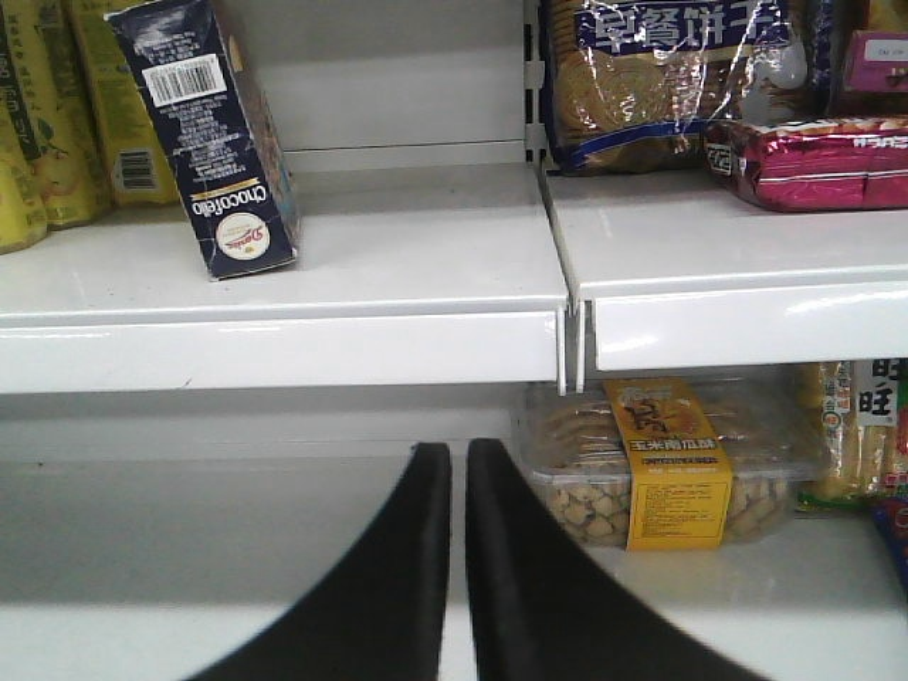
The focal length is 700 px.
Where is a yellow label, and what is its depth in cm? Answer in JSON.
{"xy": [676, 454], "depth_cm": 53.7}
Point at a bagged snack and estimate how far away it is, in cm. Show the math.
Pixel: (641, 71)
Edge pixels: (546, 87), (807, 82)
Size in pixels = √((807 - 546)² + (87 - 82)²) = 261 px
Actual size ≈ 17.6 cm
Depth = focal length · actual size / size in pixels = 700 · 17.6 / 261 = 47.2 cm
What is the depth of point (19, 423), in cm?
75.8
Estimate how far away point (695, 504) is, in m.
0.533
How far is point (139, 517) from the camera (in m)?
0.667
